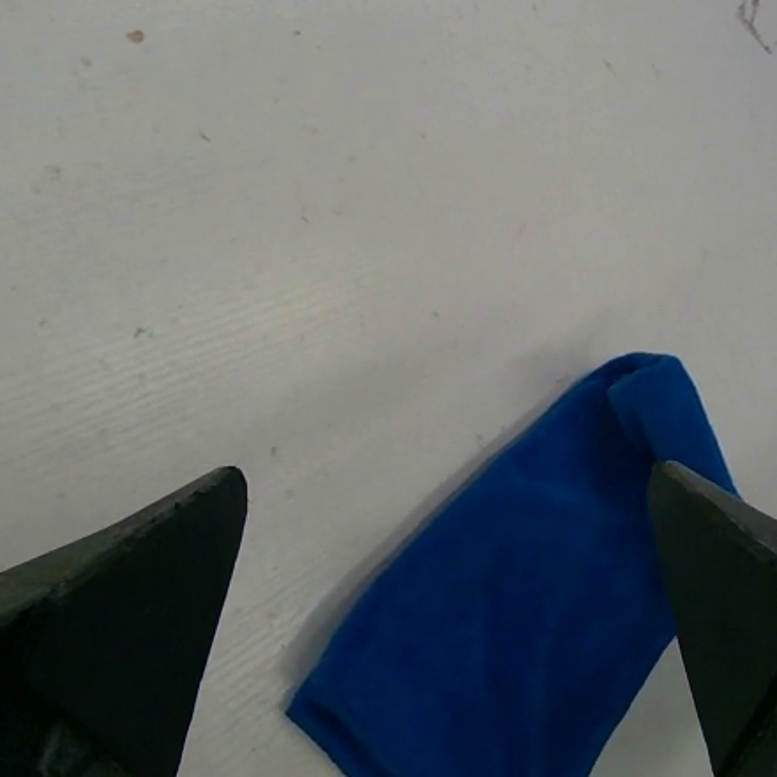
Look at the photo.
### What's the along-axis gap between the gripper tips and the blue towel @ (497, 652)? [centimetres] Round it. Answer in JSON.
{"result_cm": 3}

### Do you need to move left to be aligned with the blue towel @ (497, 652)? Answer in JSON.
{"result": false}

